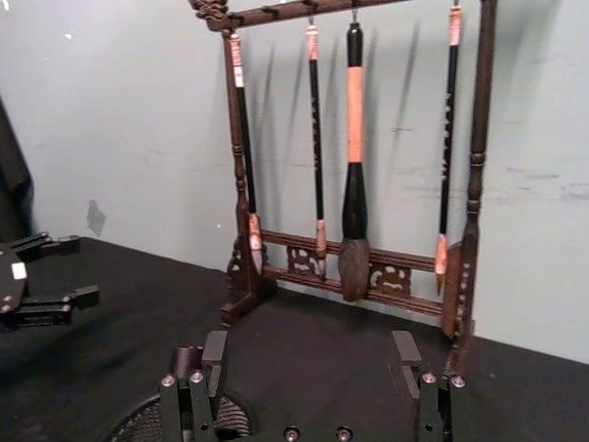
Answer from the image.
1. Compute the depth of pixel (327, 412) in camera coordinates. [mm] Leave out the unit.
347
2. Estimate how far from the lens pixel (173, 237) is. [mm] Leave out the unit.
671
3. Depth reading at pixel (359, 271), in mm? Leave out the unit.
387
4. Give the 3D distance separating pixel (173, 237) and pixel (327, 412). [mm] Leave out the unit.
420
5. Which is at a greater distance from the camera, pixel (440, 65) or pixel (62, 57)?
pixel (62, 57)
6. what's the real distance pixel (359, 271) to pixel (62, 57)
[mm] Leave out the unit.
648
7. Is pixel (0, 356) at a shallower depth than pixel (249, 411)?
No.
